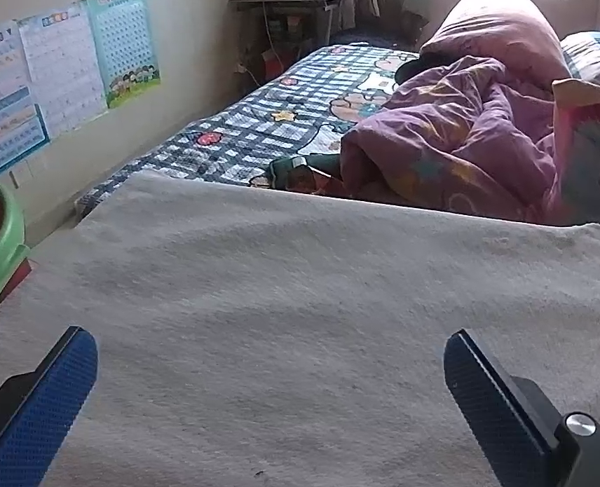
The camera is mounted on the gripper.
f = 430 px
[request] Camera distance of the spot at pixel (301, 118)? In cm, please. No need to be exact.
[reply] The camera is 140 cm from the spot at pixel (301, 118).
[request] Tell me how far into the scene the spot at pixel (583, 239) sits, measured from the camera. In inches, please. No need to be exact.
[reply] I'd say 14 in.
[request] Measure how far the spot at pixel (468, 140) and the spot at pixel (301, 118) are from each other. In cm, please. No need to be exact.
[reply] 62 cm or so.
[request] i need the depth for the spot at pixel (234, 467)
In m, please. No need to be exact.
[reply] 0.22 m, roughly.
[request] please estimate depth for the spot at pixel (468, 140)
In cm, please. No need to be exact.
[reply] Its depth is about 95 cm.
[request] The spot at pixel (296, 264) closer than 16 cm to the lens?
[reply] no
